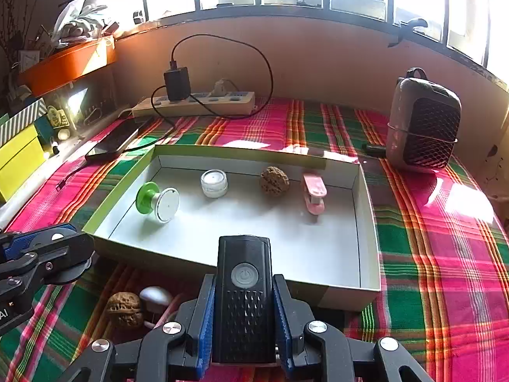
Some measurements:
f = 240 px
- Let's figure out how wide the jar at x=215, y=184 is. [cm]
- My estimate is 2.7 cm.
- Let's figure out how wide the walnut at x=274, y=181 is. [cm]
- My estimate is 3.0 cm.
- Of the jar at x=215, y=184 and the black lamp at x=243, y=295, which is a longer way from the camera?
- My answer is the jar.
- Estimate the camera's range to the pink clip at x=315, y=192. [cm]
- The depth is 20.9 cm.
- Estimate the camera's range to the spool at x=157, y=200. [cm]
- Roughly 20.4 cm.
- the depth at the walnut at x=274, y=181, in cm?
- Roughly 22.7 cm from the viewpoint.
